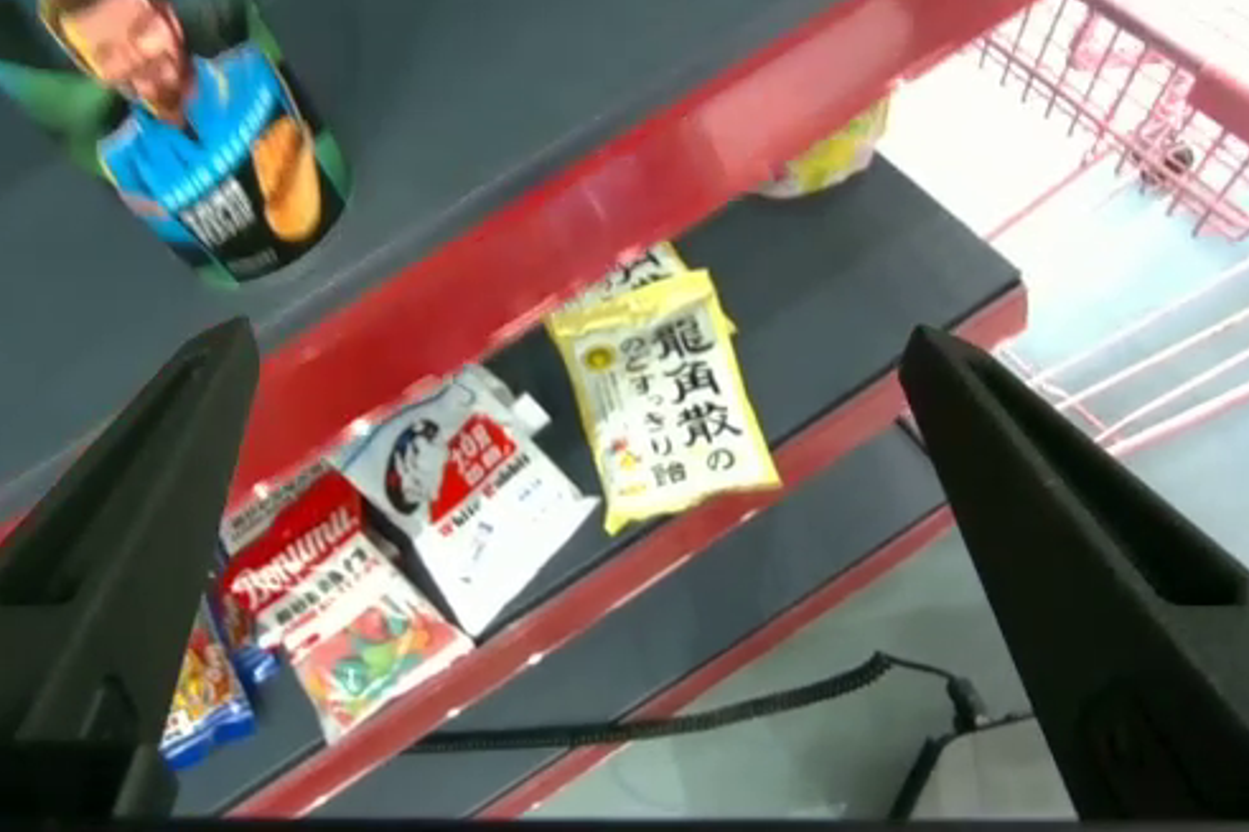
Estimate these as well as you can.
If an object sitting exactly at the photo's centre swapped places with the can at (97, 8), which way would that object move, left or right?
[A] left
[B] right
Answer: A
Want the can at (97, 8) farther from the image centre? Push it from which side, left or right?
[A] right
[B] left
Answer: A
